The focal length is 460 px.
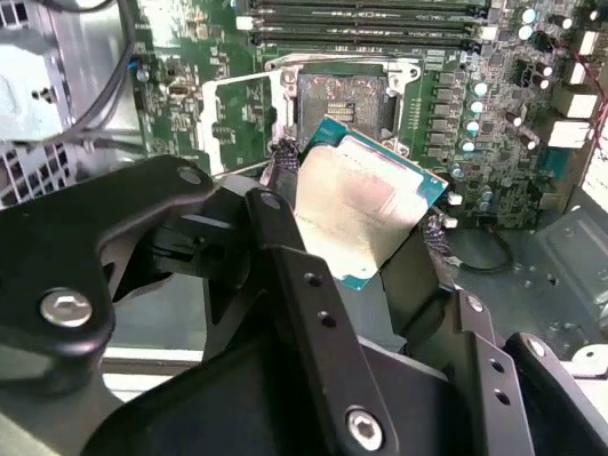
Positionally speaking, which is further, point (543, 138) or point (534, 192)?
point (534, 192)

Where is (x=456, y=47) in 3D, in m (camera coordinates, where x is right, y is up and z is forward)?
(0.098, 0.116, 0.289)

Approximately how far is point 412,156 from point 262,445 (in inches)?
11.62

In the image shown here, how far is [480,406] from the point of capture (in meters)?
0.078

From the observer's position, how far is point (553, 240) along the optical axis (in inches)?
11.46

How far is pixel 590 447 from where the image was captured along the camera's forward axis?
0.085m

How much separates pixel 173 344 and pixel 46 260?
0.605 feet

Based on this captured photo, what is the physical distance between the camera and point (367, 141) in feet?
0.451

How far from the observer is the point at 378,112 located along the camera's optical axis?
12.32 inches

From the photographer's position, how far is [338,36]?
0.289 m

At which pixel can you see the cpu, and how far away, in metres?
(358, 207), 0.145 metres

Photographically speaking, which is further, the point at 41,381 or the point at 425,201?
the point at 425,201

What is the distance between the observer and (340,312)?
8.1 cm

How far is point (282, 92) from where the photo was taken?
30.5 centimetres

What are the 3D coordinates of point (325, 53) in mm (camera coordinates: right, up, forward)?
(14, 113, 296)

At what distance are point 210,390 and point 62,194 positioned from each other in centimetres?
4.4

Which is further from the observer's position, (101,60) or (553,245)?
(101,60)

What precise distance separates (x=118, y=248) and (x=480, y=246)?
0.308 m
